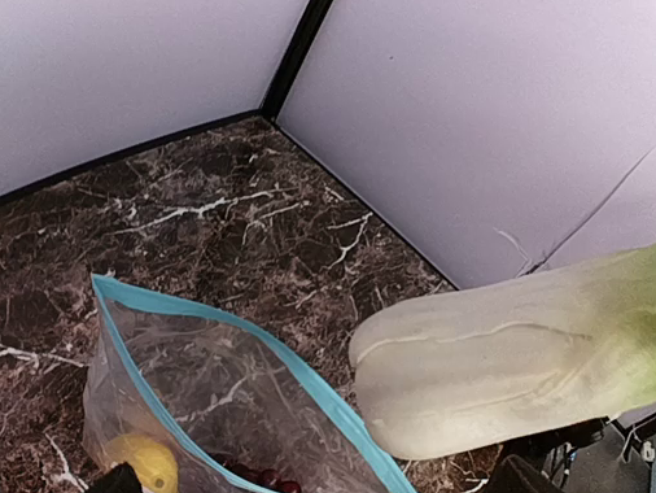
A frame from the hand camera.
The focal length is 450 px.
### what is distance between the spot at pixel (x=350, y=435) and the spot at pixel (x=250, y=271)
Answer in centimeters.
~38.6 centimeters

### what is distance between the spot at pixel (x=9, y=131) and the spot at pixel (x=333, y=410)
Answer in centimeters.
~50.5 centimeters

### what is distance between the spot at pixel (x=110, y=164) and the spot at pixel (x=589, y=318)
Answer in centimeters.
~64.1 centimeters

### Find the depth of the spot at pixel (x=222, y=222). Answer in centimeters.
Around 62.2 centimeters.

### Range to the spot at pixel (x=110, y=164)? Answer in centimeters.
Roughly 59.4 centimeters.

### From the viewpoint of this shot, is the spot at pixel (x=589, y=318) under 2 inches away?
no

